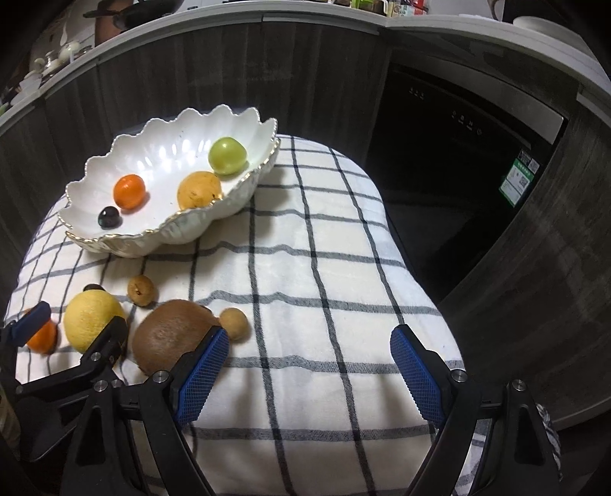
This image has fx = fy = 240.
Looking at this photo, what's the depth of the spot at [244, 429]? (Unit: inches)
Depth: 5 inches.
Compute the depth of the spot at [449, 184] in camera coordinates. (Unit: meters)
Roughly 0.41 meters.
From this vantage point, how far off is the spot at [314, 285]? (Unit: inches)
Estimated at 8 inches.
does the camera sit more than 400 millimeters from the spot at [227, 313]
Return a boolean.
false
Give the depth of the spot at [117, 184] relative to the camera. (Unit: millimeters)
It's 203 millimeters away.
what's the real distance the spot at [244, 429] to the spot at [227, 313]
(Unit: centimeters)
My estimate is 8 centimeters.
